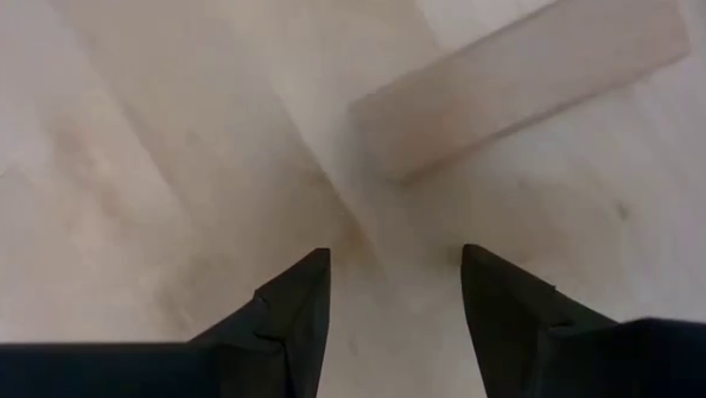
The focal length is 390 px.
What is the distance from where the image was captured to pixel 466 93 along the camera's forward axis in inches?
4.09

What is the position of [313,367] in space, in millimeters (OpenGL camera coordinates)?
(-9, -37, -84)

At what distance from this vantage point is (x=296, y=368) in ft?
0.223

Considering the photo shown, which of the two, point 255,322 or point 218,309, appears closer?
point 255,322

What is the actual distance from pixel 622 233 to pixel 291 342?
3.69 inches

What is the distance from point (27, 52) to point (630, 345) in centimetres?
17.2

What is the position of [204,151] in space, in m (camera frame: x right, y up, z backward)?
(-0.047, 0.015, -0.120)

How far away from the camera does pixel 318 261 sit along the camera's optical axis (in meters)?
0.096

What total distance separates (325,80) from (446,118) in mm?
36

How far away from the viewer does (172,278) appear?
131 millimetres

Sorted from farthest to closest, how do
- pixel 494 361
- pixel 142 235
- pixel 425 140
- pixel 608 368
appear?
pixel 142 235, pixel 425 140, pixel 494 361, pixel 608 368

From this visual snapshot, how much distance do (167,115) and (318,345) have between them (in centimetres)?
8.4

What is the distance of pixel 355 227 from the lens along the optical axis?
0.116 m

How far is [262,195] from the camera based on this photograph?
0.119 metres

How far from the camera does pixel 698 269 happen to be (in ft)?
0.337

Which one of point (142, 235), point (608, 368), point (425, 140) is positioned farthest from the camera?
point (142, 235)

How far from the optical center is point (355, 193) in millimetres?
114

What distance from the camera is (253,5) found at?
109mm

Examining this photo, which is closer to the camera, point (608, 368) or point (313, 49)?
point (608, 368)

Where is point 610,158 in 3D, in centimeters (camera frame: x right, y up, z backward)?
(6.8, 1.1, -10.1)

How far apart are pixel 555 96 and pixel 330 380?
0.360ft

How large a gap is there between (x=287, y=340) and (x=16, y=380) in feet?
0.112

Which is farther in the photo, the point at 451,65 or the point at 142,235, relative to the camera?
the point at 142,235
